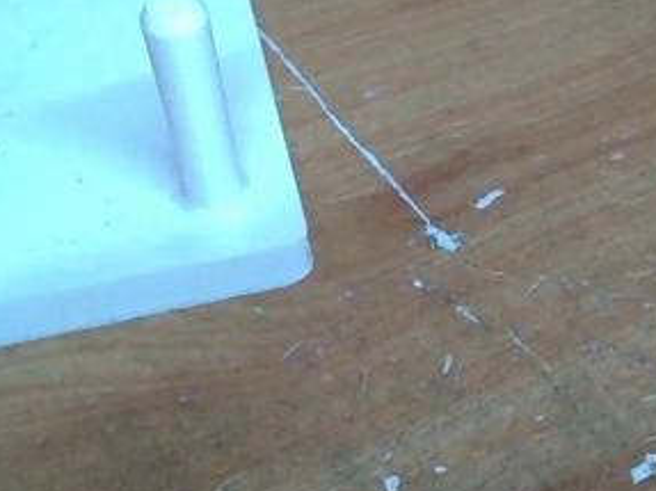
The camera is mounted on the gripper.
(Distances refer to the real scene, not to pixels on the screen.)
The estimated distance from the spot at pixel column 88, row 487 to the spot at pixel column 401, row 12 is 178 mm.
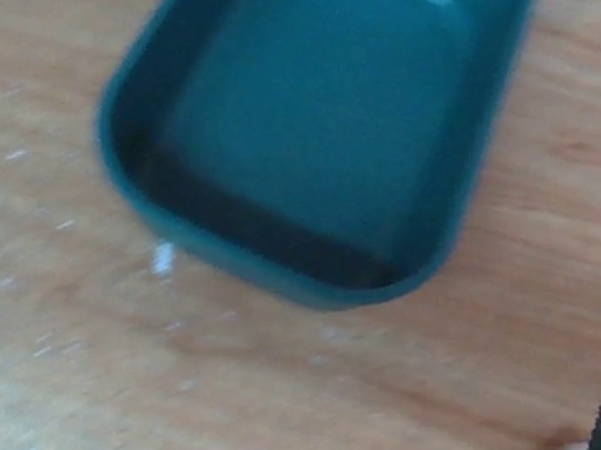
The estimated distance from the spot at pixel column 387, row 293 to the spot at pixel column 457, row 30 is 211 mm.
